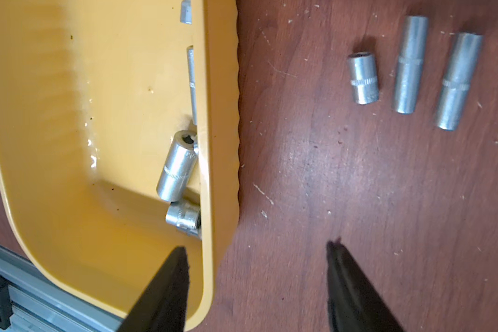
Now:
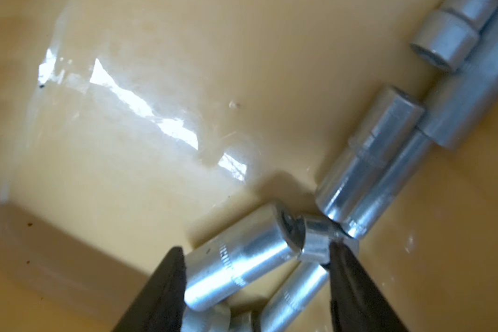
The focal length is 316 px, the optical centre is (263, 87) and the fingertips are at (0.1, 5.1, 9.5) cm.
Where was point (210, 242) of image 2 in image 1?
[165, 164]
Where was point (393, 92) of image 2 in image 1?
[187, 49]
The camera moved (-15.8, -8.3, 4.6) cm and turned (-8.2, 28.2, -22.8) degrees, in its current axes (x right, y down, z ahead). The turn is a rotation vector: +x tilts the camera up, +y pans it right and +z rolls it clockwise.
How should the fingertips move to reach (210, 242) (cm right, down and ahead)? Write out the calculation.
In image 1: (165, 164)
Lens distortion: small
Corrected for the turn = (165, 164) rotated by (8.2, -28.2, 22.8) degrees = (-74, 40)
Shift in x = -74 - 210 = -284 px
Pixels from centre = -74 - 263 = -337 px
Depth = (focal length * move right - pixels from centre * move ahead) / shift = (316 * (-15.8) - (-337) * 4.6) / (-284) = (-4992.8 - (-1550.2)) / (-284) = -3442.6 / (-284) = 12.1 cm
Right of the camera ~ -2.0 cm
Down from the camera ~ 5.6 cm
From the fingertips = (right, down, depth) - fingertips = (-2.0, 5.6, 12.1) - (0.1, 5.1, 9.5) = (-2.1, 0.5, 2.6) cm
Would closing now pinch that exact spot? no
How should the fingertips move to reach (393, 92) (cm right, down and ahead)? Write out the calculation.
In image 1: (187, 49)
Lens distortion: small
Corrected for the turn = (187, 49) rotated by (8.2, -28.2, 22.8) degrees = (21, -89)
Shift in x = 21 - 393 = -372 px
Pixels from centre = 21 - 263 = -242 px
Depth = (focal length * move right - pixels from centre * move ahead) / shift = (316 * (-15.8) - (-242) * 4.6) / (-372) = (-4992.8 - (-1113.2)) / (-372) = -3879.6 / (-372) = 10.4 cm
Right of the camera = (x - centre x) * depth / focal length = (393 - 263) * 10.4 / 316 = 4.3 cm
Down from the camera = (y - centre y) * depth / focal length = (92 - 87) * 10.4 / 316 = 0.2 cm
From the fingertips = (right, down, depth) - fingertips = (4.3, 0.2, 10.4) - (0.1, 5.1, 9.5) = (4.2, -4.9, 0.9) cm
Would closing now pinch that exact spot? no
